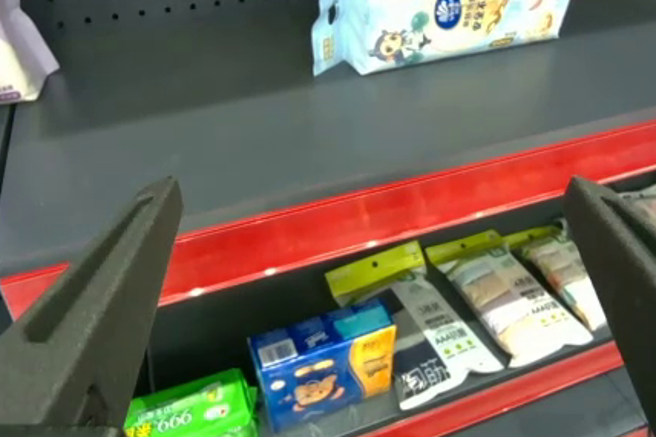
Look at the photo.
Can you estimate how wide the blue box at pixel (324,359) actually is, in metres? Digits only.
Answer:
0.158
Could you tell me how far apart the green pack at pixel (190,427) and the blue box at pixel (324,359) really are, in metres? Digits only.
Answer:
0.159
